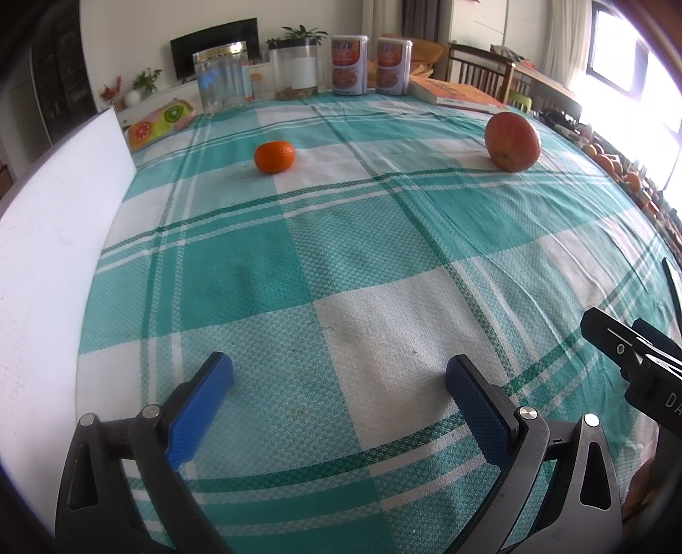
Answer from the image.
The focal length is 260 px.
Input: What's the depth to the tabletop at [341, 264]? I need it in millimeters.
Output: About 146 millimeters.
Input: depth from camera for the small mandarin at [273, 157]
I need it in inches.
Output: About 7.6 inches.
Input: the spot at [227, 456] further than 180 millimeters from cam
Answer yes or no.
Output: No.
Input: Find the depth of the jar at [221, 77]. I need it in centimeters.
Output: About 29.0 centimeters.
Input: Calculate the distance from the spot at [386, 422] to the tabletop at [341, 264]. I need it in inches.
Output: About 3.4 inches.
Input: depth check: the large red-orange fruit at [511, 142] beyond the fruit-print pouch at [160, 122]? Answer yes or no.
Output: No.
